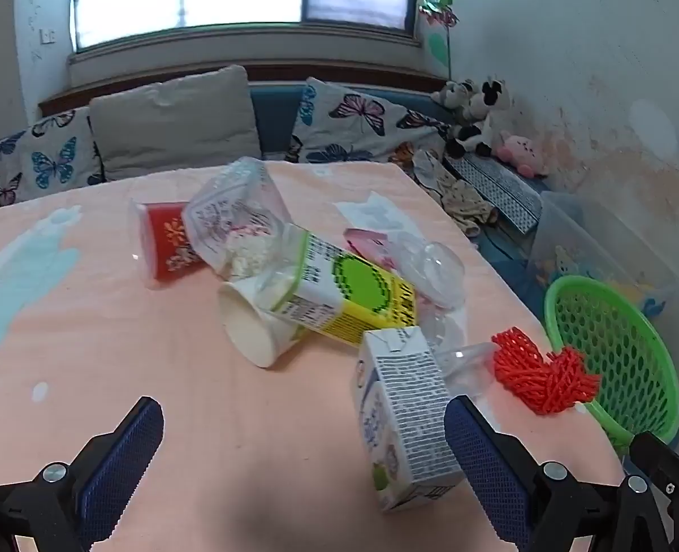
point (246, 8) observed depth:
1498 millimeters
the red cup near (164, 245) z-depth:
299 millimeters
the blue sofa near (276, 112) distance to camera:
1179 millimeters
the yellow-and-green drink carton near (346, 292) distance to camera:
225 millimeters
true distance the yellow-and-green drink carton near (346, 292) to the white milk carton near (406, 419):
89 millimeters
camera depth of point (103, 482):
57 millimeters
